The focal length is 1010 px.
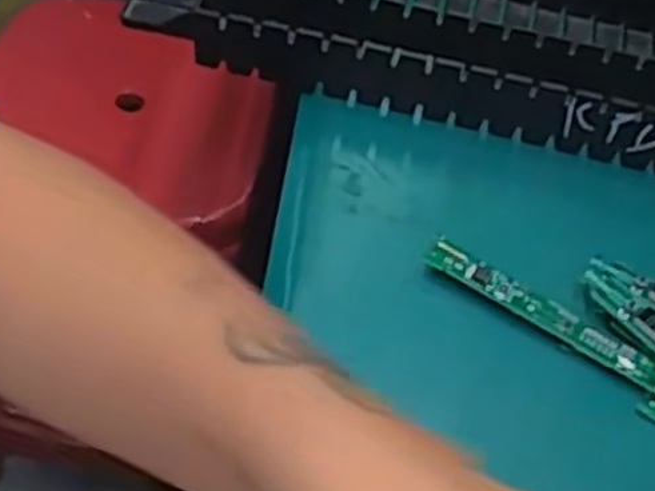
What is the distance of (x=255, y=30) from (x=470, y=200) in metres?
0.123

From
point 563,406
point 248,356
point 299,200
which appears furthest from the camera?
point 299,200

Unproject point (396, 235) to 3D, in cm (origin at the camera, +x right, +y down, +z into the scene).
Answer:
(2.9, -0.4, 41.5)

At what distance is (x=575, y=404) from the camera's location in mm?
381

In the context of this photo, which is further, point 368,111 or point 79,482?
point 79,482

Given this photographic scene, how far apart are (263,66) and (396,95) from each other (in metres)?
0.064

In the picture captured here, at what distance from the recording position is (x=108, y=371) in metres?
0.283

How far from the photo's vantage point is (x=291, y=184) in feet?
1.444

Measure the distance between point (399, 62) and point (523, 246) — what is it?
100mm

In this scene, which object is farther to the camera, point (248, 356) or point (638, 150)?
point (638, 150)

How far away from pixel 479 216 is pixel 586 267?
0.159 feet

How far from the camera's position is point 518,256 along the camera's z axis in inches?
16.21

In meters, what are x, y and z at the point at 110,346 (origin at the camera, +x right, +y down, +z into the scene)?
(-0.062, 0.029, 0.285)

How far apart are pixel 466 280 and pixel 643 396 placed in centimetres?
7.9

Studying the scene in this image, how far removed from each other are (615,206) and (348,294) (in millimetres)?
126

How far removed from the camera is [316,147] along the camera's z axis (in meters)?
0.456

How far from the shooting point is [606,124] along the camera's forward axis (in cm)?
44.4

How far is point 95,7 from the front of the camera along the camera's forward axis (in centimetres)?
91.2

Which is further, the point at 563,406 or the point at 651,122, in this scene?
the point at 651,122

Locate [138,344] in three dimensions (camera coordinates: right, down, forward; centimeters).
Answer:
(-5.2, 2.7, 27.7)

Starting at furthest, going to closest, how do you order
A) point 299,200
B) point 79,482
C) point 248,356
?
1. point 79,482
2. point 299,200
3. point 248,356

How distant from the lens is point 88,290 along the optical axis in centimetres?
29.9

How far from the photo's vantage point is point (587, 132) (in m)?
0.449
